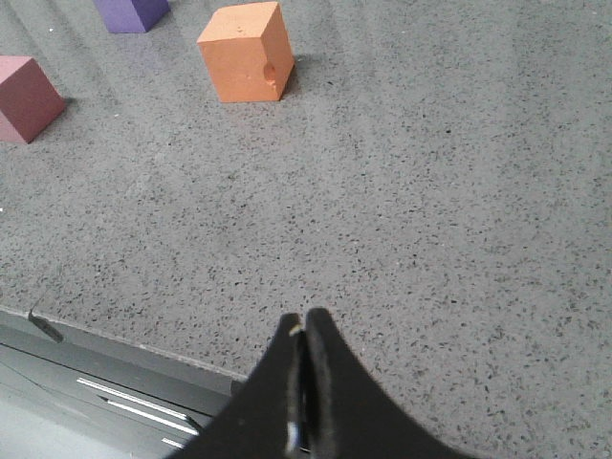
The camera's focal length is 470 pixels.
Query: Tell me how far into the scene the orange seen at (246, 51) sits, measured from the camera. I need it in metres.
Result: The camera is 0.394 m from the orange seen at (246, 51).
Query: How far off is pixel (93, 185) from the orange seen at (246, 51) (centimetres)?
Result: Roughly 17.2 cm.
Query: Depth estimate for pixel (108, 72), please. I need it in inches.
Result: About 21.0 in.
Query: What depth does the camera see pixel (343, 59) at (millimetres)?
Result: Roughly 449 mm.
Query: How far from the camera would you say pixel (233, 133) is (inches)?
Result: About 16.1 in.
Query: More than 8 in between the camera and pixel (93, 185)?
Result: yes
